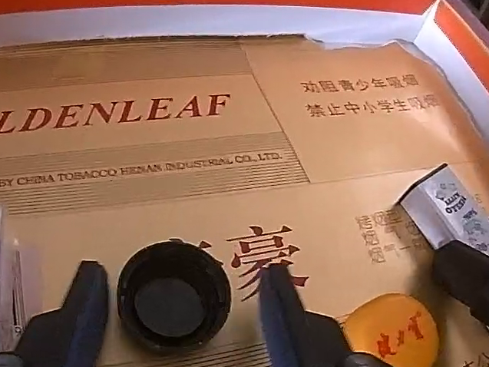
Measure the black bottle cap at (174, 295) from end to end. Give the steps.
Actual size ≈ 3.0 cm
Opposite edges: (118, 309), (229, 283)
Size in pixels = √((229 - 118)² + (309 - 283)²) = 114 px
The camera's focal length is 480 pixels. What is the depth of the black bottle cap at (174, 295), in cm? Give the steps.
Distance from the camera = focal length × actual size / size in pixels = 480 × 3.0 / 114 = 12.6 cm
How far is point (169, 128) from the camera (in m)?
0.173
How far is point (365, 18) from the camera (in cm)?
22.0
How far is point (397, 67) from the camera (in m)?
0.218
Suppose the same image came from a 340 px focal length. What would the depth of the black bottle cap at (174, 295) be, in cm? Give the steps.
Distance from the camera = focal length × actual size / size in pixels = 340 × 3.0 / 114 = 8.9 cm
